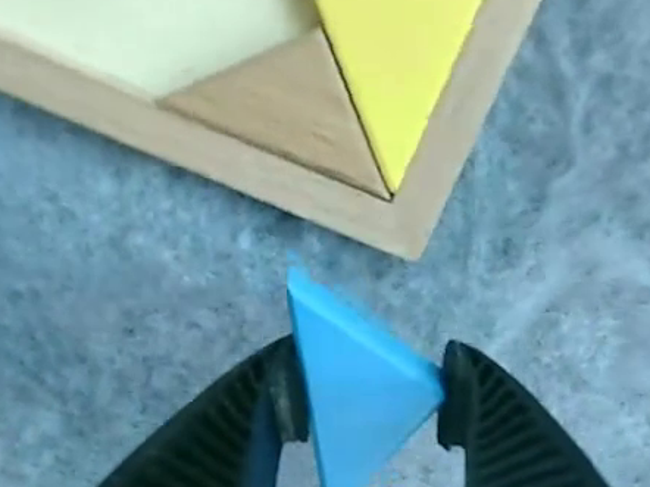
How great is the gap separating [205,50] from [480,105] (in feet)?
0.173

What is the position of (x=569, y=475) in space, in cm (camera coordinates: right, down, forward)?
(3.4, 3.2, 9.0)

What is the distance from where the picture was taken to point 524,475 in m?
0.091

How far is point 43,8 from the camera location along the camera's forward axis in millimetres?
128

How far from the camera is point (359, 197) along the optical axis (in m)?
0.131

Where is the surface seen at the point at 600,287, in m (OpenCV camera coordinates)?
(0.060, 0.010, 0.142)

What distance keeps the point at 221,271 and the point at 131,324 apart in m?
0.024

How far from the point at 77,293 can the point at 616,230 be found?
0.382 feet

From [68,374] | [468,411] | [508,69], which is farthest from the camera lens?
[68,374]

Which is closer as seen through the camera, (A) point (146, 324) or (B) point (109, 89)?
(B) point (109, 89)

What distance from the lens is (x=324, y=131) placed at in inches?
4.97

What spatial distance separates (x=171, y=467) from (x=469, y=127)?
7.9 centimetres

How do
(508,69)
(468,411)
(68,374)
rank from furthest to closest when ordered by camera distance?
(68,374) > (508,69) > (468,411)

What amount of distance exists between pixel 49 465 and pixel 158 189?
73 millimetres

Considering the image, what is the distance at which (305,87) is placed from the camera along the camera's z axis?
12.4 centimetres

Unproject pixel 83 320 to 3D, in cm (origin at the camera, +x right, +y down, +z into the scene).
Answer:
(-5.2, 1.7, 15.0)

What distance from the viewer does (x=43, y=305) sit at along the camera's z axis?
0.489ft

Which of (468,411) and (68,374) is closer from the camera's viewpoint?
(468,411)

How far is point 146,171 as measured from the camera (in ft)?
0.453

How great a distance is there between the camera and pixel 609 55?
0.126 metres

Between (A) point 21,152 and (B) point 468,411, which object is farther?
(A) point 21,152

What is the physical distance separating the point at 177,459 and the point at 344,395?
0.110ft

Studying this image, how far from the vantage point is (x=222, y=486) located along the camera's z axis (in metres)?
0.089
